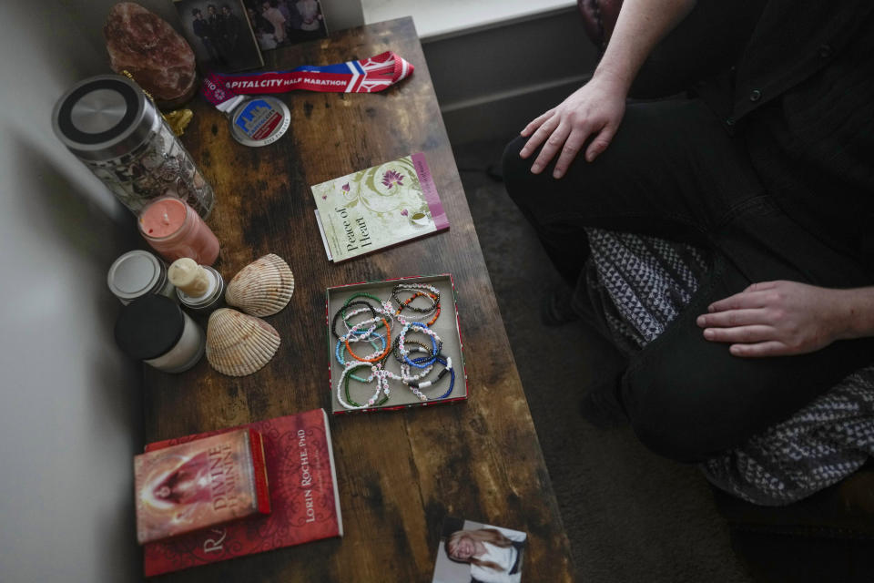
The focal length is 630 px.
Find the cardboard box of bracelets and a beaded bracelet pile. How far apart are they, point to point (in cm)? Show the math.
Cardboard box of bracelets: pixel (385, 339), depth ≈ 71.3 cm
Beaded bracelet pile: pixel (387, 346), depth ≈ 70.6 cm
Difference in the image plane ≈ 0.8 cm
Depth difference = 71.3 - 70.6 = 0.7 cm
Distance = √(difference in the image plane² + depth difference²) = √(0.8² + 0.7²) = 1.1 cm
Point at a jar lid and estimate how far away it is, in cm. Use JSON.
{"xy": [103, 117], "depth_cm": 66.7}
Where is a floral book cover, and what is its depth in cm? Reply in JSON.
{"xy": [379, 208], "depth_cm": 79.0}
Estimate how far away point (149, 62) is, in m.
0.839
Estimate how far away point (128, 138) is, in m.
0.658
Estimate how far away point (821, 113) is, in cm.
70.8
